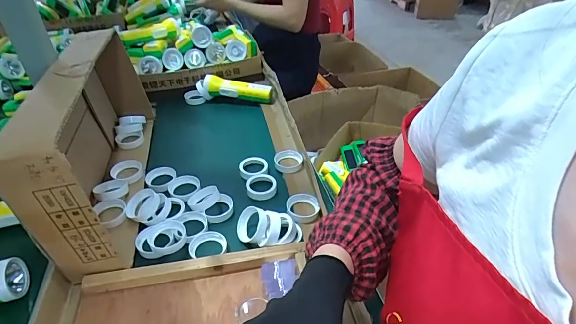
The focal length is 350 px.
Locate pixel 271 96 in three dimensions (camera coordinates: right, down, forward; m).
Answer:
(-0.040, -0.158, 0.840)

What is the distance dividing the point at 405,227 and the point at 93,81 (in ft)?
2.035

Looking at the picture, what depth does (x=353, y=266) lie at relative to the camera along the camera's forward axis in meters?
0.331

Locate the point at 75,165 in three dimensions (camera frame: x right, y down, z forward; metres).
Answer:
(-0.420, 0.007, 0.694)

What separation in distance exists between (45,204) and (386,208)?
37.8cm

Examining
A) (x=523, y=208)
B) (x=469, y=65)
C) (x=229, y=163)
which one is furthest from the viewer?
(x=229, y=163)

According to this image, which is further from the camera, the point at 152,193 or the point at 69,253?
the point at 152,193

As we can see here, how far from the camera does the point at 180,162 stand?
95.3 cm

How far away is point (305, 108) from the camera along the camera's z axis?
117.3cm

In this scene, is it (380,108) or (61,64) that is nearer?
(61,64)

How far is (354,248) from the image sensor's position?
0.333 meters

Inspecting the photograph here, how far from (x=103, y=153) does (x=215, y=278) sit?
380 millimetres

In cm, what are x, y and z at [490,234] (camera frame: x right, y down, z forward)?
(12.9, 4.6, 22.3)

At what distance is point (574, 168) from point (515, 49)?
0.093 meters

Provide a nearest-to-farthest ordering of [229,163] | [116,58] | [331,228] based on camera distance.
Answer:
[331,228]
[116,58]
[229,163]

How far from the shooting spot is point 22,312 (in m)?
0.483

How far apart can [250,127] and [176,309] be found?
0.571 m

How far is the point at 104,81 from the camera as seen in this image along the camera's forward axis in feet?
2.229

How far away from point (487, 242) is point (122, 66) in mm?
658

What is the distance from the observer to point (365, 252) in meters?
0.337

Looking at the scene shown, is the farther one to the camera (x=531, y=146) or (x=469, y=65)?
(x=469, y=65)

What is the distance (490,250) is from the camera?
0.221 metres

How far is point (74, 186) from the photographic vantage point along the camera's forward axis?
38.2 centimetres
